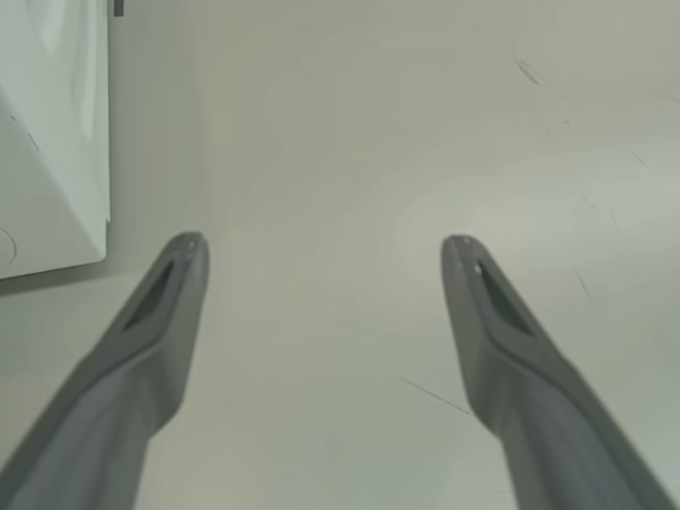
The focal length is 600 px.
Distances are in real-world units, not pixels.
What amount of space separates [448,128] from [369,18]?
7.38 inches

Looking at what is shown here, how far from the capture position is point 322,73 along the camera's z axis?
637 millimetres

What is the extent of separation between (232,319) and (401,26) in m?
0.41

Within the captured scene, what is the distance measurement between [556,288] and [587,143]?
17.2cm

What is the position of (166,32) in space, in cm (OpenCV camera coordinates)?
(-20.1, -25.9, 66.3)

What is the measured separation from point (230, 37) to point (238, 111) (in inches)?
4.73

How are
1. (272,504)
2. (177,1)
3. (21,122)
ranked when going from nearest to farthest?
1. (21,122)
2. (272,504)
3. (177,1)

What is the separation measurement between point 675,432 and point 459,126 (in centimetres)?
31.8

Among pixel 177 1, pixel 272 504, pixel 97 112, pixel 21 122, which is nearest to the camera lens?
pixel 21 122

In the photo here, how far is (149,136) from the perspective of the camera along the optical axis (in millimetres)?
579

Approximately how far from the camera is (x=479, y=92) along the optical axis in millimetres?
629

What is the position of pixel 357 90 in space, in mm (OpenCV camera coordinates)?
(18, -175, 625)

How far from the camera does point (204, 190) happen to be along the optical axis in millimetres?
548

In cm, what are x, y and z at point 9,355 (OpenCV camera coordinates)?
(-25.8, 7.8, 45.8)

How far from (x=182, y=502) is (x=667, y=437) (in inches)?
13.49

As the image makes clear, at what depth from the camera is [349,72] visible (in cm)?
63.9

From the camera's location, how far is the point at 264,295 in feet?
1.63

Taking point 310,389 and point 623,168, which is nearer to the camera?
point 310,389

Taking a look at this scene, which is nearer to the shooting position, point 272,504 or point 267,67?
point 272,504

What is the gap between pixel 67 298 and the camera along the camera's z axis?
0.48 m

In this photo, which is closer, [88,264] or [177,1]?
[88,264]

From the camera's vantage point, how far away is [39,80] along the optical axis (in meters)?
0.36

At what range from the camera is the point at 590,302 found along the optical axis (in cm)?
50.8
